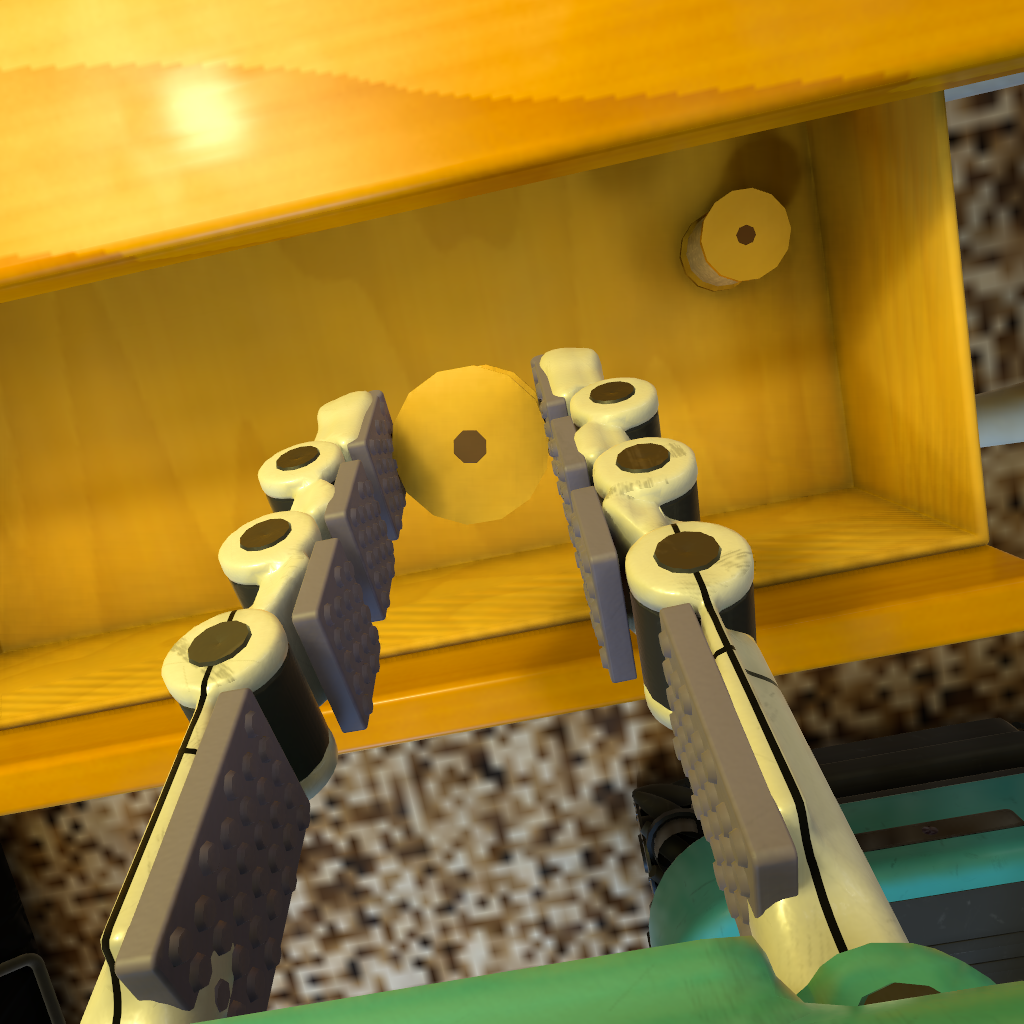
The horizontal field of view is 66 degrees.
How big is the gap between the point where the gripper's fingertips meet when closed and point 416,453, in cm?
1.5

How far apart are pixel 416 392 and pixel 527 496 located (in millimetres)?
30

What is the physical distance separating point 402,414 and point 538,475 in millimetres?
30

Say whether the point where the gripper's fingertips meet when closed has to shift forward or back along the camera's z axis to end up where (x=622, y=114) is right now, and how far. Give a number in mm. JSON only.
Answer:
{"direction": "forward", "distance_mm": 25}

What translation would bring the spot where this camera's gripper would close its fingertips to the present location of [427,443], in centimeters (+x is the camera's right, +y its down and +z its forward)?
(-0.9, -0.5, 1.0)

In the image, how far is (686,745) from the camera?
0.274ft

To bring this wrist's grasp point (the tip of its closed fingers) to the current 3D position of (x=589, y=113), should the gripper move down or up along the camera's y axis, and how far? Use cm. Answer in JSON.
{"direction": "up", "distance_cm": 7.9}

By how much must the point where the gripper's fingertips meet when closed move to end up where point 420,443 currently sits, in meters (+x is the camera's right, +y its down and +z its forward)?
(-0.010, -0.005, 0.010)

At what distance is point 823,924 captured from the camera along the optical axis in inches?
2.46

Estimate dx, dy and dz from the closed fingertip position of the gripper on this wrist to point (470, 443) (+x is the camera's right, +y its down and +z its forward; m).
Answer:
(0.000, -0.005, 0.009)

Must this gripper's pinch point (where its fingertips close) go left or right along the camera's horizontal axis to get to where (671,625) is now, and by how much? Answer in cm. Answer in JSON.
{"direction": "right", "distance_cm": 2.5}

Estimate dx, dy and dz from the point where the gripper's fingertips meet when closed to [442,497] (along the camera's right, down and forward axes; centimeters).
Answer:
(-0.6, 0.6, 1.2)

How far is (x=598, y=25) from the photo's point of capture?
0.562 ft

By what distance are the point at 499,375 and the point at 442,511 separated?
3.0 centimetres

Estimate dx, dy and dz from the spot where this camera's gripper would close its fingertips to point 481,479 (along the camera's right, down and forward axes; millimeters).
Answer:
(2, 2, 11)

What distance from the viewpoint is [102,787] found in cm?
23.7

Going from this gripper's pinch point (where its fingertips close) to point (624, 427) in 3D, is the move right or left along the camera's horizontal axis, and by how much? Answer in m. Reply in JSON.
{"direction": "right", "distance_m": 0.026}

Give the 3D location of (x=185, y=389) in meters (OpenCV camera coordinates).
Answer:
(-0.142, -0.053, 0.345)

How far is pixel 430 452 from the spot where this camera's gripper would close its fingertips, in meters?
0.01

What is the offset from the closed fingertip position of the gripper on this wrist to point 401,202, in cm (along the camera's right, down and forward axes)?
(-1.8, -6.4, 3.7)
